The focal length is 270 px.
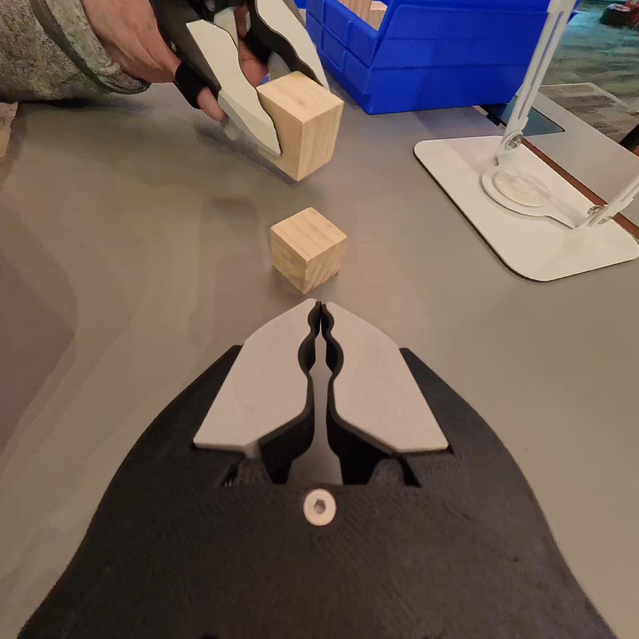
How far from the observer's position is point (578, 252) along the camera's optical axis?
0.854ft

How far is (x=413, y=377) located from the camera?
3.31 inches

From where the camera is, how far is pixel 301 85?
0.218 metres

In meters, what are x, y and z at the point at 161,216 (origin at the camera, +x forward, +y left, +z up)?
(0.230, 0.136, 0.088)

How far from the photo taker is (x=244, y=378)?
8.3 cm

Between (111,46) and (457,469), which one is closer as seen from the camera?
(457,469)

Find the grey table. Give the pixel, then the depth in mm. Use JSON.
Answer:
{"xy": [138, 242], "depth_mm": 214}

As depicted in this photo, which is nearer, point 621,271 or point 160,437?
point 160,437

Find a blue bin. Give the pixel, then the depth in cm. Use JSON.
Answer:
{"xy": [432, 59], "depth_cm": 32.7}

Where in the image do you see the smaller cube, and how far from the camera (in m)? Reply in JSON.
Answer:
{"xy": [308, 249], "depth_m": 0.178}

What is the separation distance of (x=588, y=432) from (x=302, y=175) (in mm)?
287

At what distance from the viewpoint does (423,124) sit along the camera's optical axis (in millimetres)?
366

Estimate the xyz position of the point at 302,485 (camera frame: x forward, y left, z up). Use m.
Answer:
(0.144, 0.009, -0.089)

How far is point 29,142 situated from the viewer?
0.849 feet

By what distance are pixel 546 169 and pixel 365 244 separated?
28.3 cm

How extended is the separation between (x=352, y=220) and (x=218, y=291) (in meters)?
0.140

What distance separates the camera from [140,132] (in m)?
0.287

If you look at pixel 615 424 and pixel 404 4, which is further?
pixel 404 4

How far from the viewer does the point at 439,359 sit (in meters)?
0.191

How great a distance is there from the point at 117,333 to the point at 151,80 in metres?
0.252
